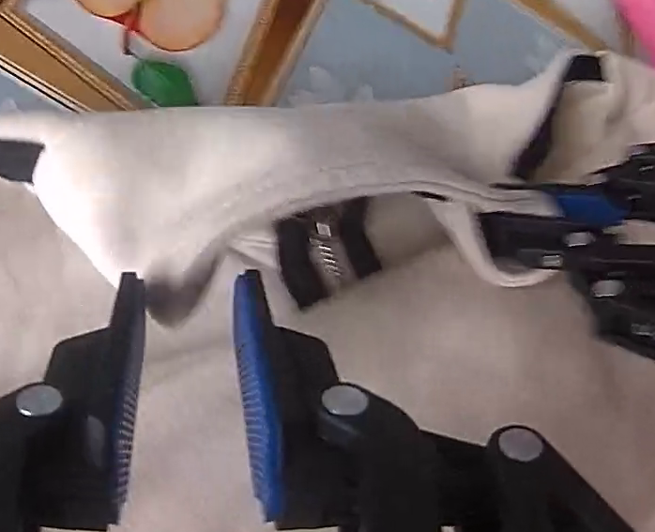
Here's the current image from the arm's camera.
(1) Quick one: depth of the spot at x=586, y=223 in cm? Just the number.
Solution: 20.2
(2) Please compute the straight-line distance between the spot at x=117, y=45 and the spot at x=326, y=285. Give it in cm. Just the number.
Solution: 12.0
(3) From where this photo was taken, how far away is the spot at x=66, y=421 in cm? Just the number.
Solution: 7.4
